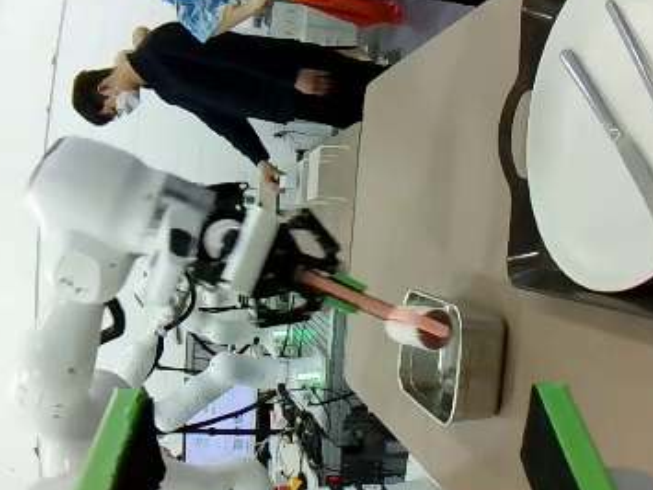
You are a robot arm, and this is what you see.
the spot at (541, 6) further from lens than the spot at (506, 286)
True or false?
false
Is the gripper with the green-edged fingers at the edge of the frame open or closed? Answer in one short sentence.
It's open, with its two fingers spread well apart.
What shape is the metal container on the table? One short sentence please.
It's a rectangular open-topped container with rounded corners.
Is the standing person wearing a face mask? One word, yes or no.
Yes
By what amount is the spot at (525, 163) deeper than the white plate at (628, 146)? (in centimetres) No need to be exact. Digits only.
16
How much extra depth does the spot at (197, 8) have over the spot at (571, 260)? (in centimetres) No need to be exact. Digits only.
145
